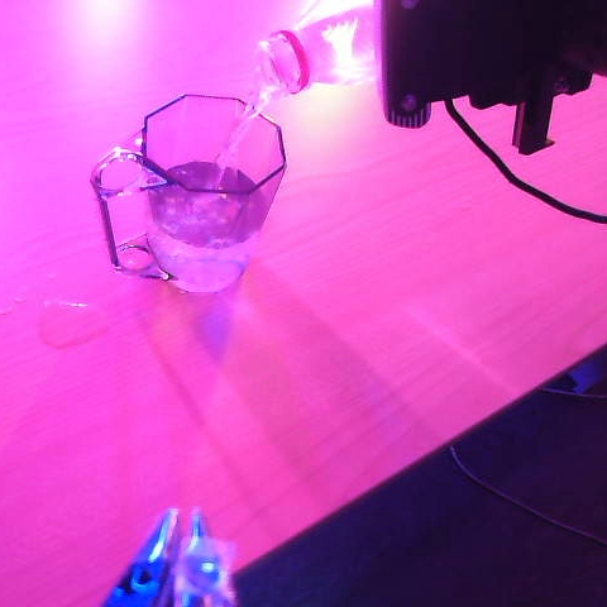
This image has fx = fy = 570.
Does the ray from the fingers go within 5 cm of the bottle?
No.
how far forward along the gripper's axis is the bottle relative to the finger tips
Approximately 25.8 cm.
